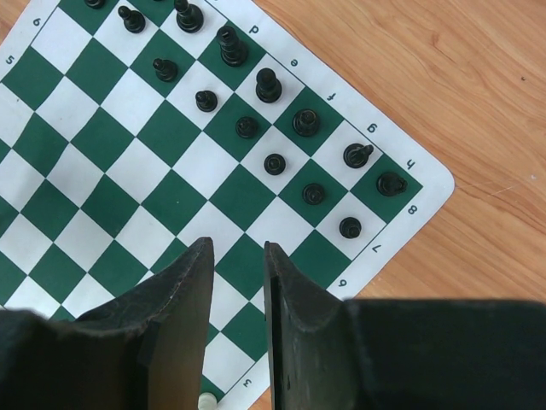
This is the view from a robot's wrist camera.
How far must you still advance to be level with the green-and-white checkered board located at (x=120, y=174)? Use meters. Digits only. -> 0.117
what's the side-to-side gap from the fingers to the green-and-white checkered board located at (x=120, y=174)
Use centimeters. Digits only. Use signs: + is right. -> -9.6
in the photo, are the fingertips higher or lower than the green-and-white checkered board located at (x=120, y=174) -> lower
